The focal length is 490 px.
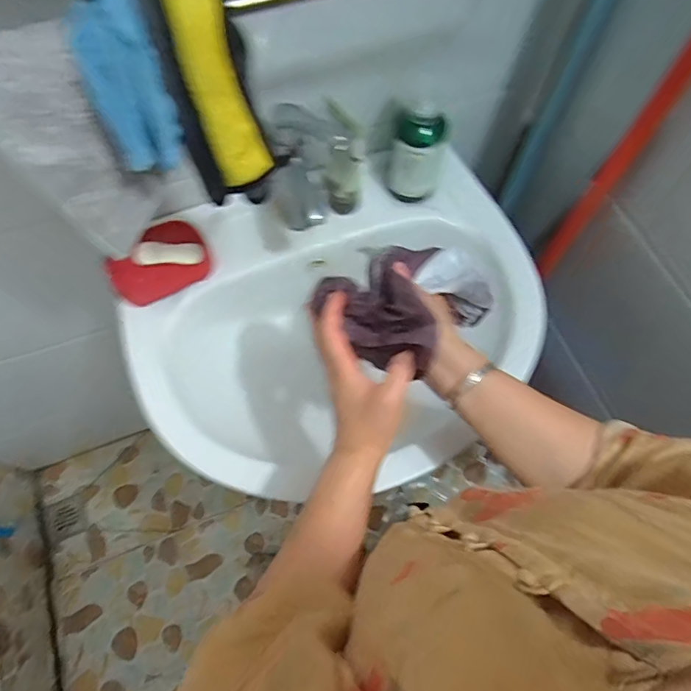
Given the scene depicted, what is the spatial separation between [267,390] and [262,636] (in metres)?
0.438

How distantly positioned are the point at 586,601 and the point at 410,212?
1.976 ft

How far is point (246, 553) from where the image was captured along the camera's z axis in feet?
4.379

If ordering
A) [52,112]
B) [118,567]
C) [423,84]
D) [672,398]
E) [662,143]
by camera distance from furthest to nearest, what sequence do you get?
[118,567] > [672,398] > [423,84] > [662,143] > [52,112]

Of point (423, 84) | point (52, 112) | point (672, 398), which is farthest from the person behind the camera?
point (672, 398)

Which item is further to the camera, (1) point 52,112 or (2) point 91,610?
(2) point 91,610

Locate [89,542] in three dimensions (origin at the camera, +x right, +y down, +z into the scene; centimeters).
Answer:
(-68.4, 52.5, 136.7)

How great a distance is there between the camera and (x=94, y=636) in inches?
49.99

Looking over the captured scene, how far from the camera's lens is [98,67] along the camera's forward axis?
0.334m

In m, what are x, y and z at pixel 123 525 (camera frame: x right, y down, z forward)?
(-0.607, 0.491, 1.392)

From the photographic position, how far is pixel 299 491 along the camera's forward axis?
0.575m

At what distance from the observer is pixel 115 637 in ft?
4.177

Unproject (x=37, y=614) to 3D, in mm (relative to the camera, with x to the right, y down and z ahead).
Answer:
(-732, 640, 1228)

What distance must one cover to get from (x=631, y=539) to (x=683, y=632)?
6.5 centimetres

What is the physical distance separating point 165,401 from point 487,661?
505 millimetres

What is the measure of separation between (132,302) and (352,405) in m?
0.375

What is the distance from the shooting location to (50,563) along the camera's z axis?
52.43 inches

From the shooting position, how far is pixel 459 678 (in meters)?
0.197

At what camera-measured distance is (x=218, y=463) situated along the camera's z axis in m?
0.581

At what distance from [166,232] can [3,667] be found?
1053 millimetres

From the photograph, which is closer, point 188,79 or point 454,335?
point 188,79

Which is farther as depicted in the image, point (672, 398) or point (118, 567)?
point (118, 567)

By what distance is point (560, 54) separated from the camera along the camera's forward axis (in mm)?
688
